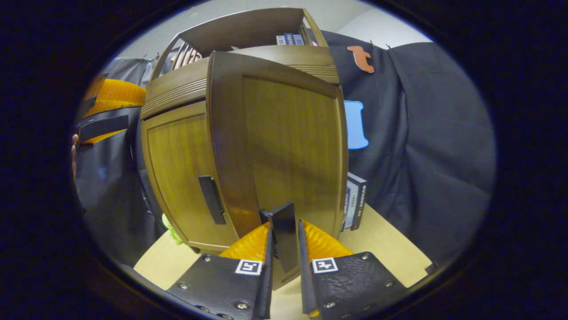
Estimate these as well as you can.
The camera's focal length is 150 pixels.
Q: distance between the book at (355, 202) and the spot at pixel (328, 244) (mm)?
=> 477
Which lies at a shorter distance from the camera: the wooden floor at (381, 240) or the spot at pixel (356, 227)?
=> wooden floor at (381, 240)
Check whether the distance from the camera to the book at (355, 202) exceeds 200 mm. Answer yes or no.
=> Yes.
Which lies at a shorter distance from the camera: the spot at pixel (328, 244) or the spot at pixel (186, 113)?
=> spot at pixel (328, 244)
